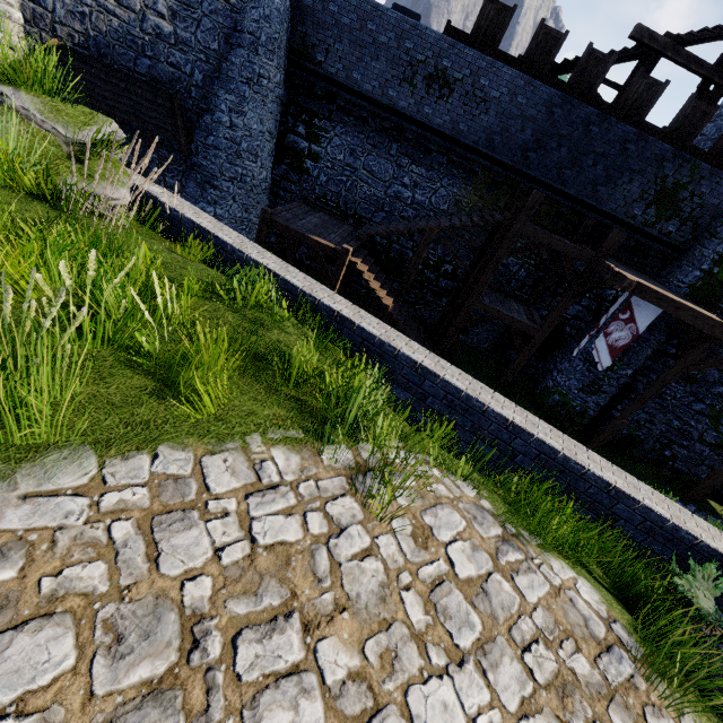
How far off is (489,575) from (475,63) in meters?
16.2

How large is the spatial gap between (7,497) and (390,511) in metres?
2.51

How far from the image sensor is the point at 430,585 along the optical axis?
8.68 feet

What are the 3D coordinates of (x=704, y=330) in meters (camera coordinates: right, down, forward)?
(10.36, -0.94, 10.92)

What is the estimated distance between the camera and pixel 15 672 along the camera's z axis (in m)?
1.59

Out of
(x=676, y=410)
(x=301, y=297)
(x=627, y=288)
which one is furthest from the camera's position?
(x=676, y=410)

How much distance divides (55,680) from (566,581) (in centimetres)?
361

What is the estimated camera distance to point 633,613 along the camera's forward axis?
140 inches

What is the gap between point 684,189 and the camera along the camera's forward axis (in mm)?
13398

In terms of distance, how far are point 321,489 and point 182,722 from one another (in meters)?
1.49

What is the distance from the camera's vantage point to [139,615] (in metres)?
1.90

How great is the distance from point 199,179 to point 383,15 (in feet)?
29.6

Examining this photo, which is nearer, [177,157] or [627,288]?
[627,288]

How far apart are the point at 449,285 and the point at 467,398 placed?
1321 centimetres

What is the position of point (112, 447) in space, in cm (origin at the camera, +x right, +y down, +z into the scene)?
(-176, 61, 255)

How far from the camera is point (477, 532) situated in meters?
3.22

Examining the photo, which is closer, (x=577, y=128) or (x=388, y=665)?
(x=388, y=665)

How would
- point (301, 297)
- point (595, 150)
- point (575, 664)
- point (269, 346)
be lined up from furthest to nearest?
point (595, 150), point (301, 297), point (269, 346), point (575, 664)

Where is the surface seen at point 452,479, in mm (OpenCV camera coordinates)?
(974, 1265, 3873)

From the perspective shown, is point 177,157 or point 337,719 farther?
point 177,157

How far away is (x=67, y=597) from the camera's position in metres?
1.84

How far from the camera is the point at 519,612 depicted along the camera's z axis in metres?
2.75

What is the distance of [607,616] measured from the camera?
10.1ft
